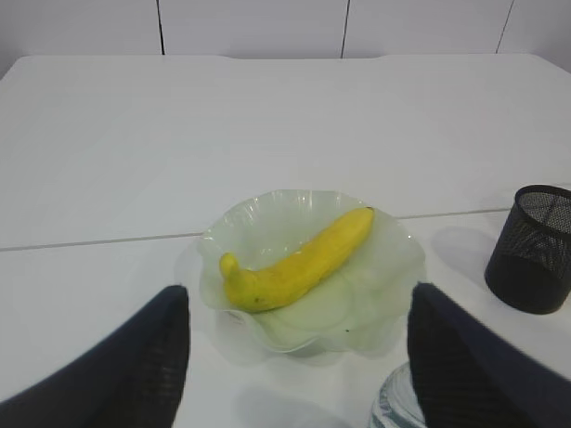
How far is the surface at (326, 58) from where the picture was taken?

1030 millimeters.

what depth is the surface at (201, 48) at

988 millimeters.

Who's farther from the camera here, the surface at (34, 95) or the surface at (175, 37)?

The surface at (175, 37).

